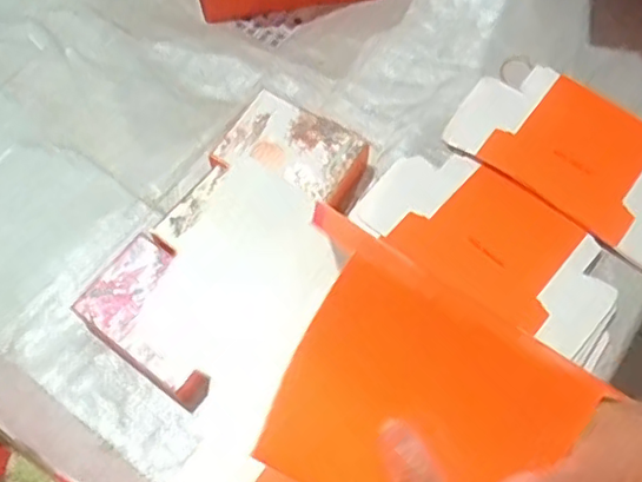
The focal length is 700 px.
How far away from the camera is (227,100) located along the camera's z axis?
797 millimetres

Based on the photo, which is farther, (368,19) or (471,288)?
(368,19)

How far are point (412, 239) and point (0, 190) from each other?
0.438m

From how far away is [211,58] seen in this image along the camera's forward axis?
808 mm

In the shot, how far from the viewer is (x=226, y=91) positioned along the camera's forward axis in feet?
2.620

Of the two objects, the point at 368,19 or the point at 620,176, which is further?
the point at 368,19

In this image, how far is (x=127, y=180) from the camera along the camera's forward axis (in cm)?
76.1

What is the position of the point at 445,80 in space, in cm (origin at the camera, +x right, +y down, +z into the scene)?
(14.2, -18.2, 80.5)

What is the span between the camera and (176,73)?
798mm

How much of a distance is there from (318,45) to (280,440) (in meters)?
0.640

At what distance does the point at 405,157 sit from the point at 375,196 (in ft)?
0.199

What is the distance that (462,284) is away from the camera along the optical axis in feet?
2.220

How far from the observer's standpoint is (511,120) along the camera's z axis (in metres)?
0.757

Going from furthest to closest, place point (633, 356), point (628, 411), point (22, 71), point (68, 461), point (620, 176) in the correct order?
point (633, 356) → point (22, 71) → point (620, 176) → point (68, 461) → point (628, 411)

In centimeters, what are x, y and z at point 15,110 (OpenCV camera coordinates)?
(-33.9, -14.5, 80.2)

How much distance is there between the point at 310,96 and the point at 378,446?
570mm

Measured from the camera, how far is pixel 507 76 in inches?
32.03

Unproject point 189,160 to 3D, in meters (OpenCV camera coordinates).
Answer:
(-0.142, -0.086, 0.768)

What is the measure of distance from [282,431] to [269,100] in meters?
0.517

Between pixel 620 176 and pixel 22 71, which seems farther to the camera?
pixel 22 71

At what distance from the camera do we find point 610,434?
293 millimetres

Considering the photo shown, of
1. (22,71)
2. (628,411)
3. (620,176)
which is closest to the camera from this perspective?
(628,411)

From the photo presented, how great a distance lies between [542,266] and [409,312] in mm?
448
